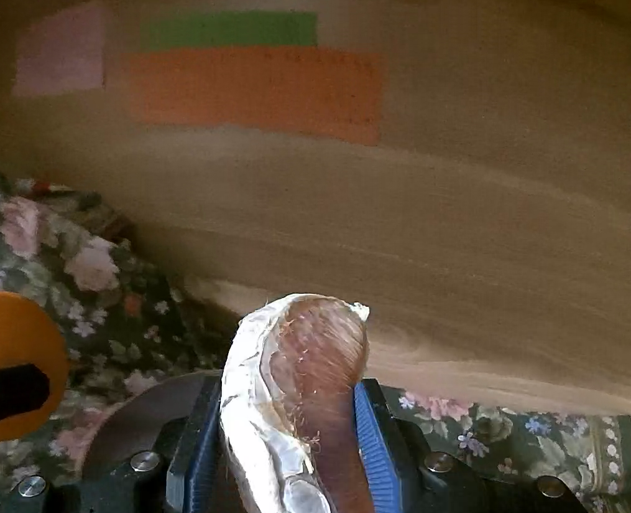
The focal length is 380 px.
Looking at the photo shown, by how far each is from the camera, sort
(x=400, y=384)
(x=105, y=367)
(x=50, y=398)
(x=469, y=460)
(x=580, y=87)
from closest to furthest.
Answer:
(x=50, y=398)
(x=580, y=87)
(x=469, y=460)
(x=105, y=367)
(x=400, y=384)

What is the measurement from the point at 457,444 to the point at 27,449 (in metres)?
0.323

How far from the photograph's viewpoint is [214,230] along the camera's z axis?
30.0 cm

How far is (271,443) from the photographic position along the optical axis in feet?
0.258

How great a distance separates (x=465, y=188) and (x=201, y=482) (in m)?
0.232

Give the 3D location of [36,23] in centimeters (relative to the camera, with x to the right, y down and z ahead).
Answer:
(-26.7, -24.5, 25.1)

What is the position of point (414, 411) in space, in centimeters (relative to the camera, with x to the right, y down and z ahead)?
(8.2, 12.2, 28.2)

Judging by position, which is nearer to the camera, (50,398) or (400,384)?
(50,398)

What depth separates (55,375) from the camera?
0.118 meters

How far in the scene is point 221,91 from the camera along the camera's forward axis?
25.2 cm

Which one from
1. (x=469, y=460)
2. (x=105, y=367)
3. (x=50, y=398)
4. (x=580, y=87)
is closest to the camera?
(x=50, y=398)

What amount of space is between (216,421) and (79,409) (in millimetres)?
224

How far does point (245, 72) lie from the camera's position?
24.3 centimetres

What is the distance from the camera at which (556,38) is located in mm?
182

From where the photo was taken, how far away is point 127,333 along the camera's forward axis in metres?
0.268

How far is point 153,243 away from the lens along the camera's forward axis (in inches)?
12.67

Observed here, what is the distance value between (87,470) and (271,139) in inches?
9.95

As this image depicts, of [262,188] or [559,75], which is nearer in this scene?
[559,75]

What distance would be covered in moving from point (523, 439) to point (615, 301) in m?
0.133

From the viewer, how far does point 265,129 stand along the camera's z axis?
0.844 ft

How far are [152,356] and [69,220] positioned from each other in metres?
0.127

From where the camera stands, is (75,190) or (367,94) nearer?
(367,94)

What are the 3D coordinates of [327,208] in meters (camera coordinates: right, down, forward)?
(0.008, -0.034, 0.270)
